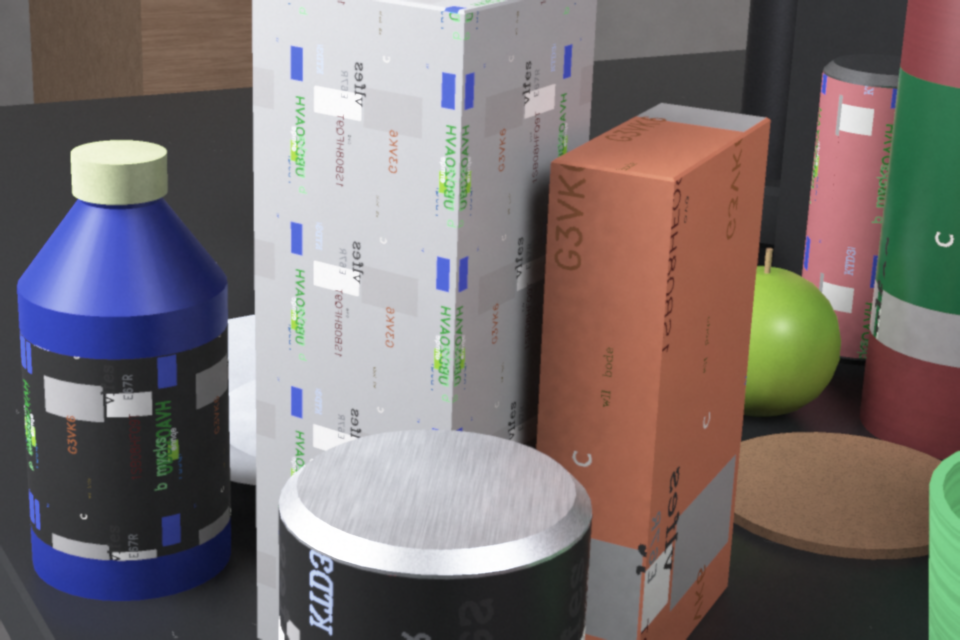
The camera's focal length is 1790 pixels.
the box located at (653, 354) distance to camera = 501 mm
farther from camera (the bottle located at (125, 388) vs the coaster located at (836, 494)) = The coaster
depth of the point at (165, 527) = 583 mm
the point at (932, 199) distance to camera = 691 mm
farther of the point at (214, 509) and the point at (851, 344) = The point at (851, 344)
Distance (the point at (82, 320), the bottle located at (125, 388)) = 26 mm
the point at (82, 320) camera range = 555 mm
